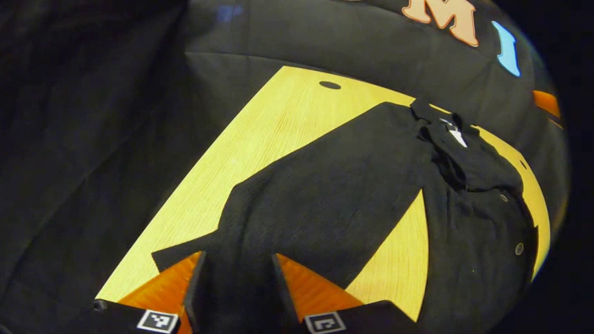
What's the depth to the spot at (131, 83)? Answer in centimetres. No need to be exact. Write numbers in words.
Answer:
Thirty-seven centimetres.
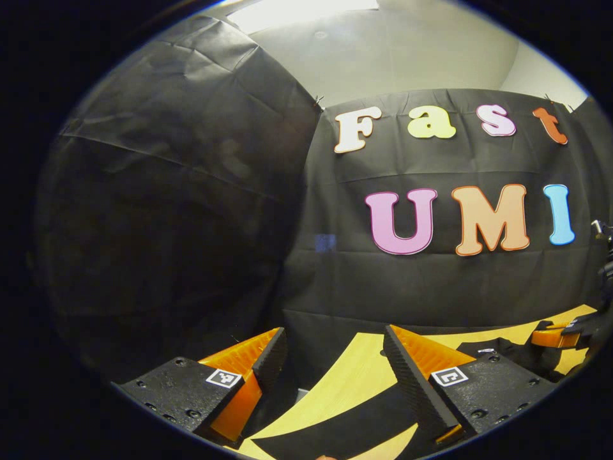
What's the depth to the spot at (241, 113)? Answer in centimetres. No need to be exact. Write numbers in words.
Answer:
Fifty-five centimetres.
